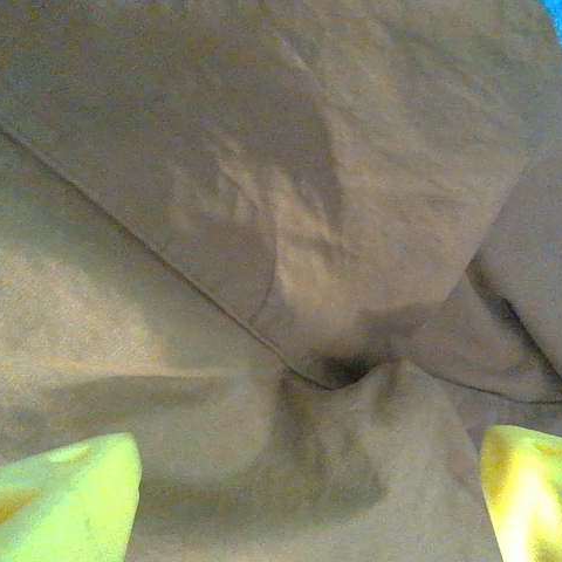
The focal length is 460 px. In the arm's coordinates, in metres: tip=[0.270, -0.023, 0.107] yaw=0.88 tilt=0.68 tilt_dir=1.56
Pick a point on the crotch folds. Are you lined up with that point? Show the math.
Crotch folds: pixel (329, 368)
Spot straight below the gripper: (172, 366)
Error right in the picture ≈ 0.067 m
Error up in the picture ≈ -0.007 m
Picture right, in the arm's axes = (cos(yaw), sin(yaw)) = (cos(0.88), sin(0.88)) = (0.637, 0.771)
Picture up, in the arm's axes = (-sin(yaw), cos(yaw)) = (-0.771, 0.637)
Move = error right · picture right + error up · picture up = 0.067 · (0.637, 0.771) + (-0.007) · (-0.771, 0.637) = (0.048, 0.047) m
Goal = tip + move = (0.270, -0.023) + (0.048, 0.047) = (0.318, 0.024) m
Distance to move = √(0.048² + 0.047²) = 0.067 m
Lined up (within 0.02 m)? 0.067 ≥ 0.02, so no
